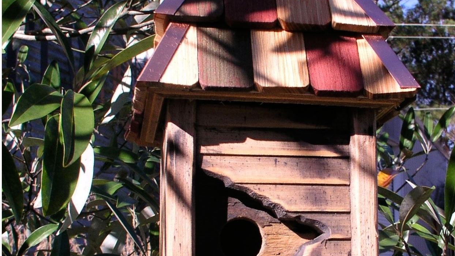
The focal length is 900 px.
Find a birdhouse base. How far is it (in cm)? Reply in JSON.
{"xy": [268, 242], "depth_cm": 70.6}
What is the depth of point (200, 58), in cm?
66.7
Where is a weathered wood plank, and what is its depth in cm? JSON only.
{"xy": [178, 240], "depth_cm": 66.6}
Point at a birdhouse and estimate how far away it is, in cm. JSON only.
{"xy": [269, 146], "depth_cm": 69.8}
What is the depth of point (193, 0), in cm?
68.8
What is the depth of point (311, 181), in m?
0.70
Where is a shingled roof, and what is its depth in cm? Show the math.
Position in the image: (269, 19)
Edges: (155, 19), (388, 19)
Apparent size = 388 - 155 = 233 px
Real size ≈ 18.0 cm
Depth = focal length · real size / apparent size = 900 · 18.0 / 233 = 69.5 cm
